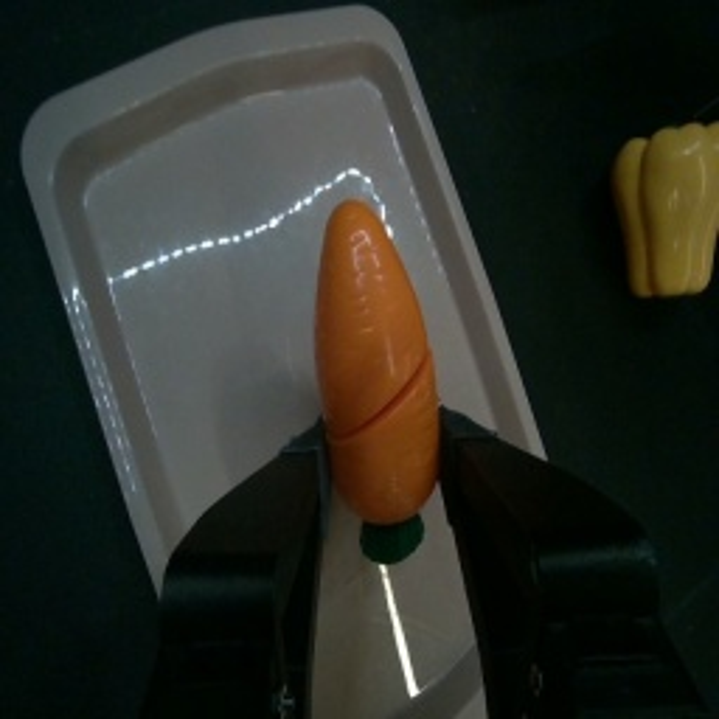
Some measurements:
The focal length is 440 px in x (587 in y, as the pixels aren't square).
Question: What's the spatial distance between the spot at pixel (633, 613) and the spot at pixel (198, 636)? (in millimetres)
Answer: roughly 70 millimetres

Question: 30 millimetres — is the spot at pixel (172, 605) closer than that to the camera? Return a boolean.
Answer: false

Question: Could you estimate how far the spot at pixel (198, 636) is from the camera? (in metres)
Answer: roughly 0.070 metres

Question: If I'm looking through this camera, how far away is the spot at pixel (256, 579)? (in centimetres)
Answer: roughly 7.1 centimetres

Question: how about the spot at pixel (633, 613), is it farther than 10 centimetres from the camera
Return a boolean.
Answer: false

